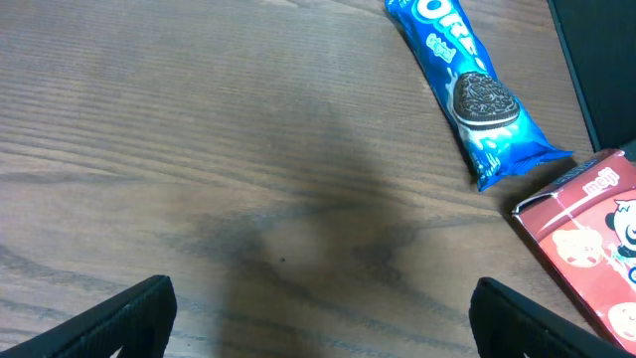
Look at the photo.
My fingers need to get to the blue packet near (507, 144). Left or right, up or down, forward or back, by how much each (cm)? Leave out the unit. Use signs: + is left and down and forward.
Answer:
[-11.6, -0.5, +11.6]
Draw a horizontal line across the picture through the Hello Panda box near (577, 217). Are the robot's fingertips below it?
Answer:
yes
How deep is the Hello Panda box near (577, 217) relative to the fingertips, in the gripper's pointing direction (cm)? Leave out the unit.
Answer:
7.8
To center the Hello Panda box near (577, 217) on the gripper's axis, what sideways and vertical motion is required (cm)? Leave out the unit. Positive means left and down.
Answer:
[-14.2, +2.4]
